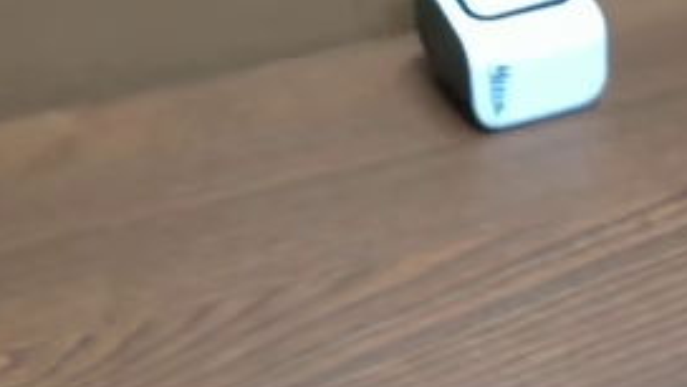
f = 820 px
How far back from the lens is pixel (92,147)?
21.7 inches
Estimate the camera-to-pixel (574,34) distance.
19.5 inches
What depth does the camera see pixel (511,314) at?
15.1 inches
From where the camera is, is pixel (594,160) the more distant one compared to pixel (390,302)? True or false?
true
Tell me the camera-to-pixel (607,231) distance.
16.7 inches
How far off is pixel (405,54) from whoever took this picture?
24.0 inches
